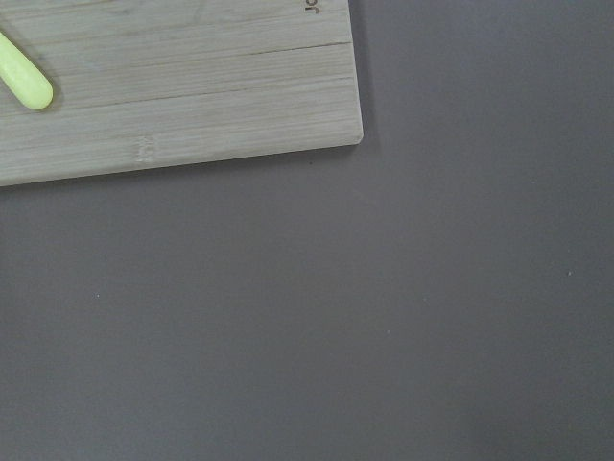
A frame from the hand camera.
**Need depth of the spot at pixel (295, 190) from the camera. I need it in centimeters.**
It's 30.7 centimeters away.

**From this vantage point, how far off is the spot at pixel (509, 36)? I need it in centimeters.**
That's 30.7 centimeters.

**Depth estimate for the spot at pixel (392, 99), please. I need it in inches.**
Close to 12.1 inches.

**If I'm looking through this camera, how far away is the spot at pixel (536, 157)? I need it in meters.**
0.310 meters from the camera.

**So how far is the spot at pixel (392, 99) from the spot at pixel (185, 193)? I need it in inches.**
My estimate is 6.2 inches.

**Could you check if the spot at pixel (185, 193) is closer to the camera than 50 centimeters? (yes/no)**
yes

